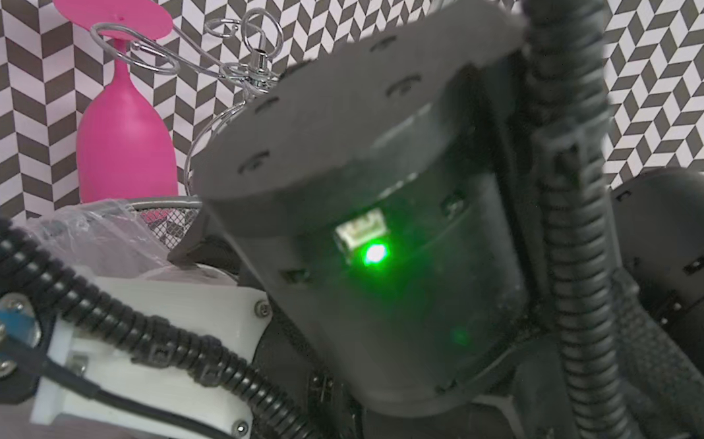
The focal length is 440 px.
Point x=24, y=373 lies at roughly 11.9 cm from the camera.
Point x=691, y=277 lies at roughly 9.3 cm from the camera.
Point x=112, y=330 lies at roughly 11.5 cm from the camera.
Point x=70, y=380 lies at roughly 11.8 cm from the camera.
